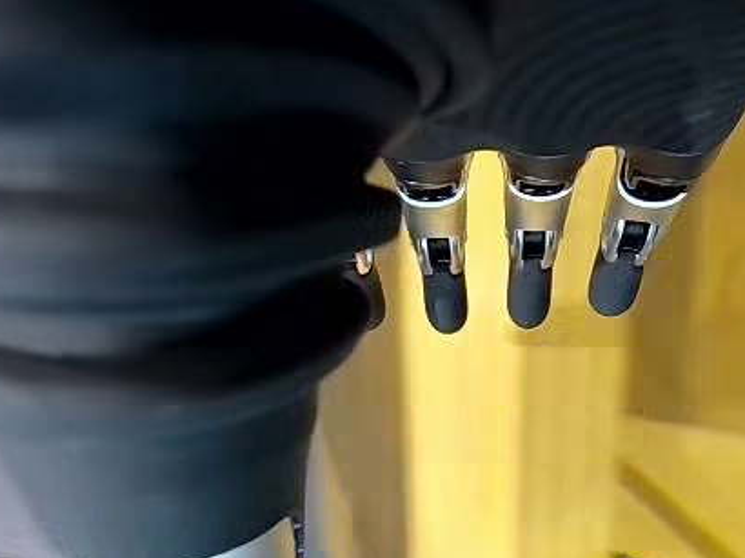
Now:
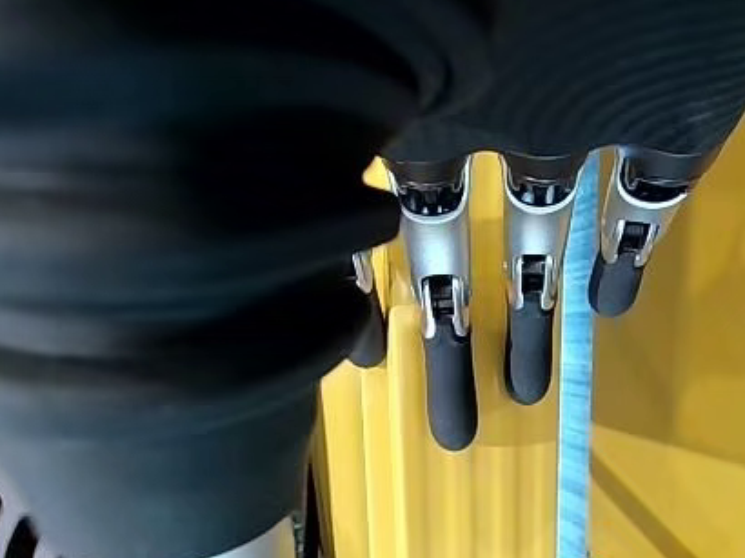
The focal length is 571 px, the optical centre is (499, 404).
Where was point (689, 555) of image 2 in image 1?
[698, 530]
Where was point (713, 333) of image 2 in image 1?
[721, 322]
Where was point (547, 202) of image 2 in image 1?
on the gripper
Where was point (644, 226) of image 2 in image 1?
on the gripper
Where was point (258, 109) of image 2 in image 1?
on the gripper
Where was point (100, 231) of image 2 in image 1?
on the gripper
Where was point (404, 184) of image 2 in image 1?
on the gripper
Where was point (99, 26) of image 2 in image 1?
on the gripper
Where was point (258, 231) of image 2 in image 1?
on the gripper
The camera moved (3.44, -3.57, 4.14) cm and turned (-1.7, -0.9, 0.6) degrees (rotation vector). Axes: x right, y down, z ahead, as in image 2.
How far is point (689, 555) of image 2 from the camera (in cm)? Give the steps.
Match in image 1: (698, 530)
Lens distortion: small
Without the rotation = (698, 530) rotated by (1.7, 0.9, -0.6) degrees = (708, 511)
Disparity in y = 511 - 555 = -44 px
Pixels from centre = 511 - 404 = 107 px
Depth = (focal length · move down - pixels from centre · move ahead) / disparity = (571 · (-3.57) - 107 · 4.14) / (-44) = (-2038.47 - 442.98) / (-44) = -2481.45 / (-44) = 56.4 cm
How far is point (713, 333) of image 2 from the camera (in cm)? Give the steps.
Match in image 1: (721, 322)
Lens distortion: small
Without the rotation = (721, 322) rotated by (1.7, 0.9, -0.6) degrees = (732, 302)
Disparity in y = 302 - 333 = -31 px
Pixels from centre = 302 - 404 = -102 px
Depth = (focal length · move down - pixels from centre · move ahead) / disparity = (571 · (-3.57) - (-102) · 4.14) / (-31) = (-2038.47 - (-422.28)) / (-31) = -1616.19 / (-31) = 52.1 cm
